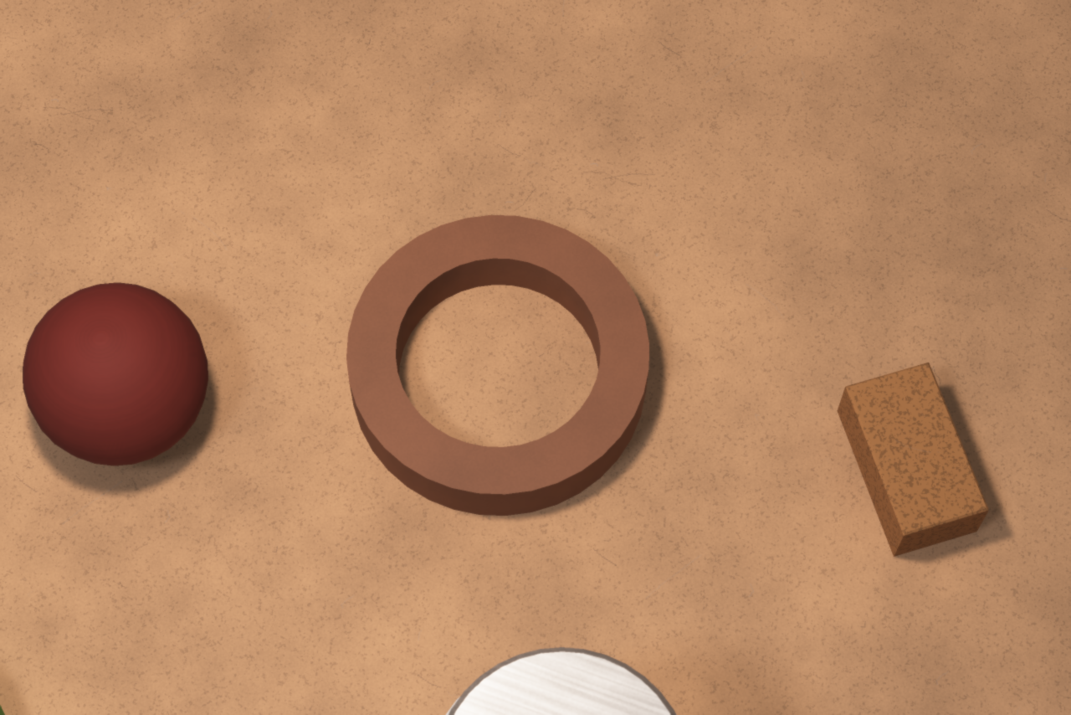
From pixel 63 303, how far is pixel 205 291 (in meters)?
0.076

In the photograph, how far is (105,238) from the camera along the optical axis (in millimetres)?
905

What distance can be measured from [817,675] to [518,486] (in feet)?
0.419

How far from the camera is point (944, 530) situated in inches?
33.21

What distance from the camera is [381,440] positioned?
848mm

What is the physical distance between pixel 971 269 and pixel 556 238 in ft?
0.535

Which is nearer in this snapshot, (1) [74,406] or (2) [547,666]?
(2) [547,666]

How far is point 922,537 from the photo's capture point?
84.4cm

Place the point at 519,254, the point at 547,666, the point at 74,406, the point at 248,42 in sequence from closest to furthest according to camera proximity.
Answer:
the point at 547,666 < the point at 74,406 < the point at 519,254 < the point at 248,42

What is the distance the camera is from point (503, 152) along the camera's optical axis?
0.921m

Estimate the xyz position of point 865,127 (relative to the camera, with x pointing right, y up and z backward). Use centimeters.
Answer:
(13.2, 9.1, -92.6)

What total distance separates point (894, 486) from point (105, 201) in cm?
32.6

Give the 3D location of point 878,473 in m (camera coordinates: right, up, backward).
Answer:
(0.125, -0.042, -0.843)

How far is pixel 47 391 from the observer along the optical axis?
821 mm

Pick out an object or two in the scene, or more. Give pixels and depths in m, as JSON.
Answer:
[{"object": "box", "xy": [911, 459], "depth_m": 0.844}]

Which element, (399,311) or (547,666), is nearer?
(547,666)

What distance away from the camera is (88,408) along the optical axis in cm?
81.6

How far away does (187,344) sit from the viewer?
32.81 inches
